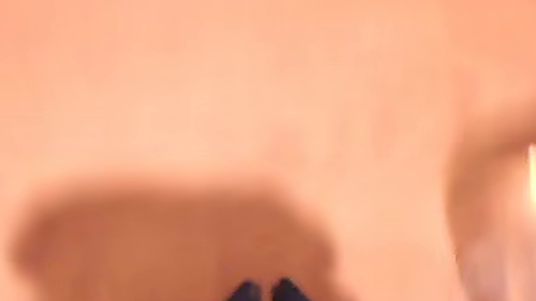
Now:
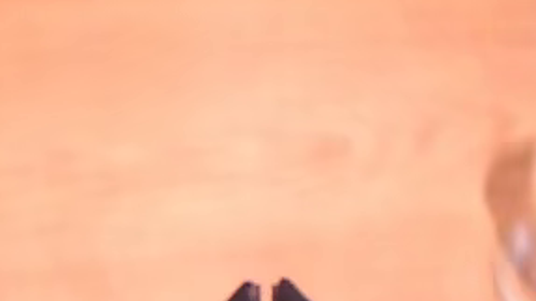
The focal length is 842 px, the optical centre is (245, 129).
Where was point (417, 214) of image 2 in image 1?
[379, 233]
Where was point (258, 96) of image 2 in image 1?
[201, 71]
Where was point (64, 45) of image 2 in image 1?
out of view
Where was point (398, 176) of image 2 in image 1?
[359, 181]
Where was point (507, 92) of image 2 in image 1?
[475, 47]
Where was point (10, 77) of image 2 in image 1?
out of view
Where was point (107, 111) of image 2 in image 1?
[31, 108]
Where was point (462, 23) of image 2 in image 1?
out of view
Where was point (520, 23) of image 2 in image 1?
out of view
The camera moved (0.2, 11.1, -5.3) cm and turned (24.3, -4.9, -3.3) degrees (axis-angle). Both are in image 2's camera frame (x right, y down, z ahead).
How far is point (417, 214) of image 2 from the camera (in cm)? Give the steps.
In image 1: (379, 233)
Lens distortion: small
With the camera's turn undone = (379, 233) rotated by (-24.3, 4.9, 3.3) degrees = (465, 660)
Parallax in y = 660 - 214 = 446 px
Pixels from centre = 660 - 129 = 531 px
Depth = (focal length * move down - pixels from centre * move ahead) / parallax = (842 * 11.1 - 531 * (-5.3)) / 446 = (9346.2 - (-2814.3)) / 446 = 12160.5 / 446 = 27.3 cm
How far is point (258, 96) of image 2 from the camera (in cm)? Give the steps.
In image 1: (201, 71)
Lens distortion: small
With the camera's turn undone = (201, 71) rotated by (-24.3, 4.9, 3.3) degrees = (266, 441)
Parallax in y = 441 - 96 = 345 px
Pixels from centre = 441 - 129 = 312 px
Depth = (focal length * move down - pixels from centre * move ahead) / parallax = (842 * 11.1 - 312 * (-5.3)) / 345 = (9346.2 - (-1653.6)) / 345 = 10999.8 / 345 = 31.9 cm
